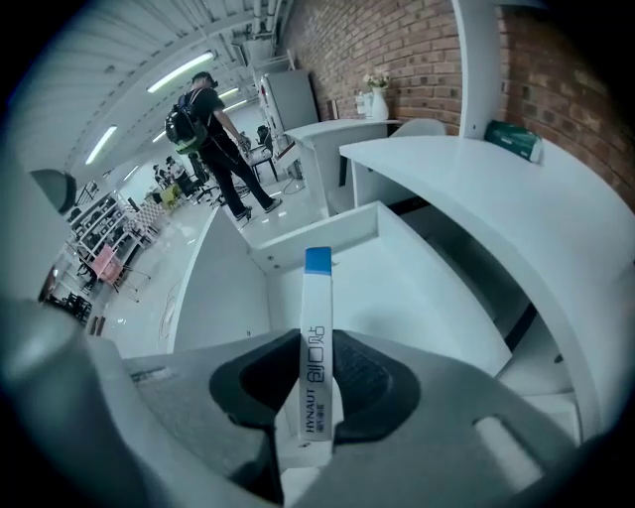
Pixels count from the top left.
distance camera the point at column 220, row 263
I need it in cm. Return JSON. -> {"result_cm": 19.1}
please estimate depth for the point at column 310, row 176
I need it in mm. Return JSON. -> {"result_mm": 1581}
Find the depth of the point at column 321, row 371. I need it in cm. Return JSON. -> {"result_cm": 8.5}
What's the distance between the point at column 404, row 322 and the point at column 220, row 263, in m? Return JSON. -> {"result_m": 0.303}
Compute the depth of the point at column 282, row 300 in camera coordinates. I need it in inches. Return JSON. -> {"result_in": 11.6}
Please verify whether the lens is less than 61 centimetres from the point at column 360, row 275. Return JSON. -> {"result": true}
